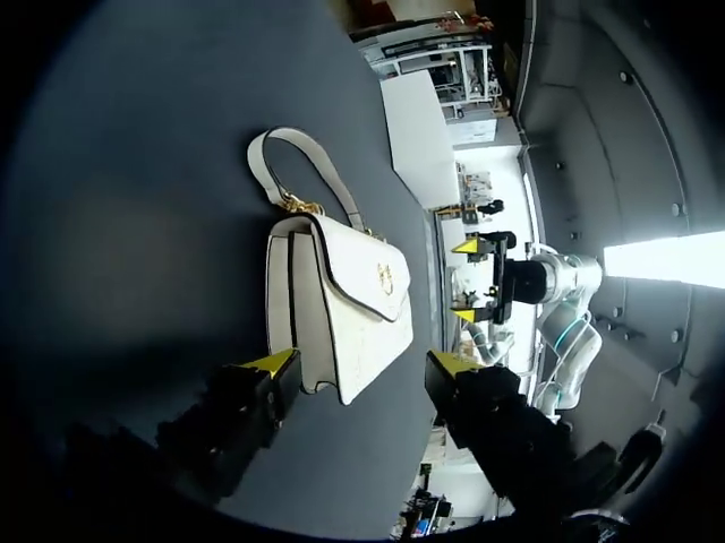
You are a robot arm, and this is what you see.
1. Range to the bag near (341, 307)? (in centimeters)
Approximately 16.4 cm
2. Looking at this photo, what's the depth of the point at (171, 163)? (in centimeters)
Approximately 10.0 cm
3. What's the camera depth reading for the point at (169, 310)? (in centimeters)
Approximately 10.1 cm
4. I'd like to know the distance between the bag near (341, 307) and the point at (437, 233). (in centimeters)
Approximately 124.7 cm
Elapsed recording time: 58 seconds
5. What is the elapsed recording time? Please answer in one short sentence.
The elapsed recording time is 58 seconds.
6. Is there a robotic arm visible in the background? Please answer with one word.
Yes
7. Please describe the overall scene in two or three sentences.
A white handbag with a short handle and gold-coloured hardware rests on a dark grey surface, between two dark gripper fingers with yellow tips. In the background, a white robotic arm with a similar gripper is visible in a room with bright lighting. The view is strongly distorted by a wide-angle lens and appears rotated.
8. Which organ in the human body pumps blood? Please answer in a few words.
The heart
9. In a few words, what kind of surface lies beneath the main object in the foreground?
A plain, dark grey surface
